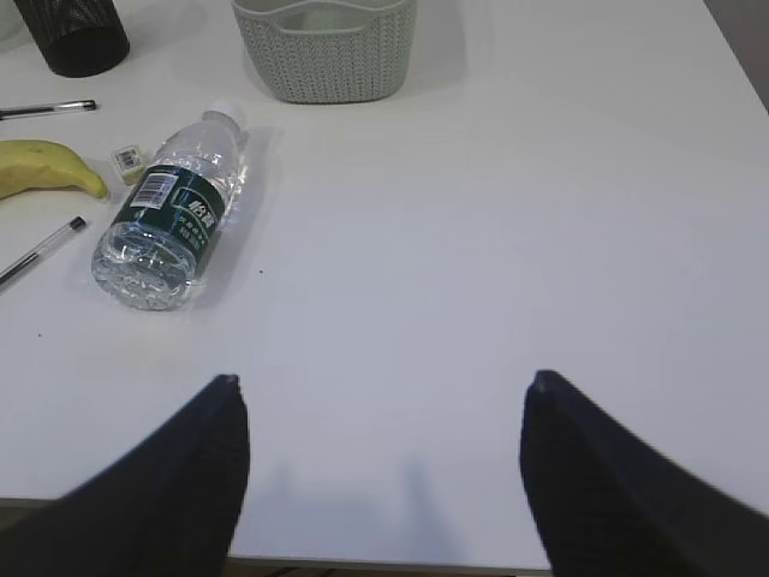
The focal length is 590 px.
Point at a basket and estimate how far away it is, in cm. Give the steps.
Position in the image: (325, 54)
Edge pixels: (246, 52), (410, 52)
Span in pixels = 410 - 246 = 164 px
True span ~ 13.8 cm
Depth = focal length * true span / span in pixels = 590 * 13.8 / 164 = 49.6 cm
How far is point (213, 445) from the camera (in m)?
0.097
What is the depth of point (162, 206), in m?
0.378
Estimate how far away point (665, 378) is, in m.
0.354
